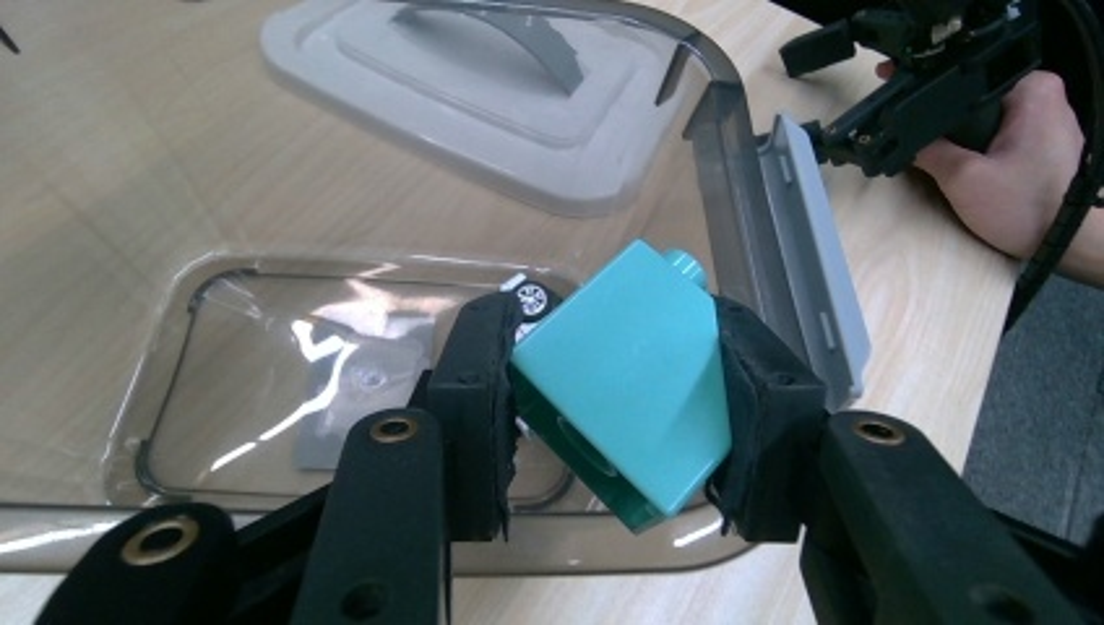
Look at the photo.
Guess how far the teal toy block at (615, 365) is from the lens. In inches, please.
Somewhere near 3.5 in.

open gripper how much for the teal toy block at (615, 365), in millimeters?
Just about 35 mm.

